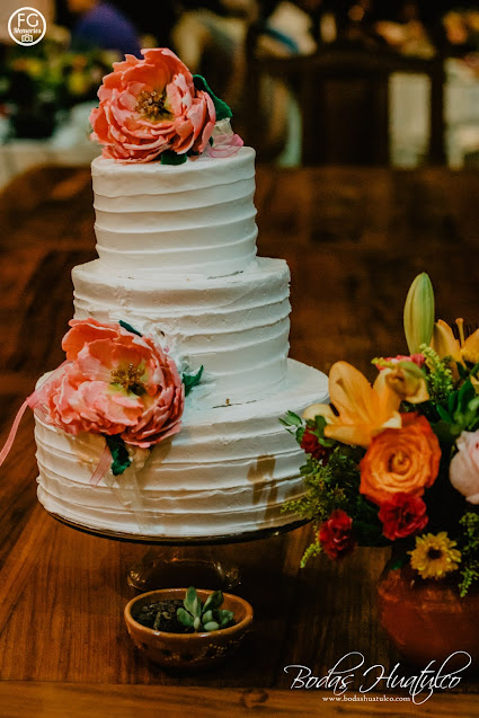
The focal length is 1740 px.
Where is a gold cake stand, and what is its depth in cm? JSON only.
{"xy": [183, 557], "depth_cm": 174.0}
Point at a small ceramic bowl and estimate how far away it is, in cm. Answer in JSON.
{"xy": [187, 641], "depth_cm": 149.3}
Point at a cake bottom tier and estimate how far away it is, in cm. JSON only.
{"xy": [188, 470], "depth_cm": 162.3}
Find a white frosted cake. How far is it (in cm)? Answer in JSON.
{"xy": [198, 327], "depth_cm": 164.8}
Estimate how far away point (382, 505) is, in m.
1.417
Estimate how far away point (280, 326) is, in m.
1.707
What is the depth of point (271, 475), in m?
1.651
